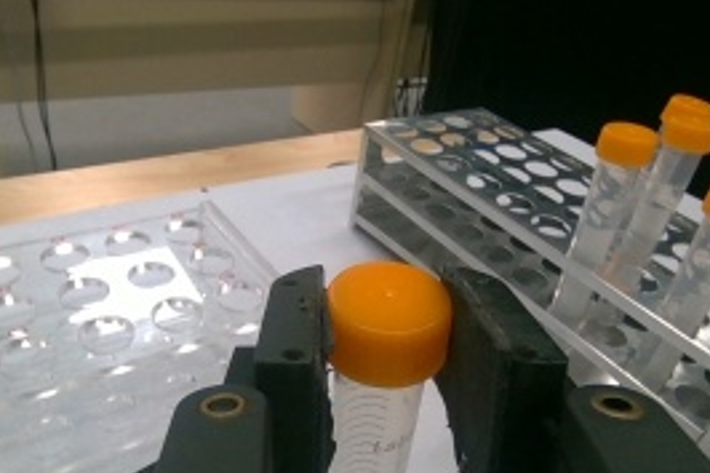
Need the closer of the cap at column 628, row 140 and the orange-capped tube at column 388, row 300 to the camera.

Of the orange-capped tube at column 388, row 300 and the cap at column 628, row 140, the one nearer the lens is the orange-capped tube.

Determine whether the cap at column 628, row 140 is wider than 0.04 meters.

No.

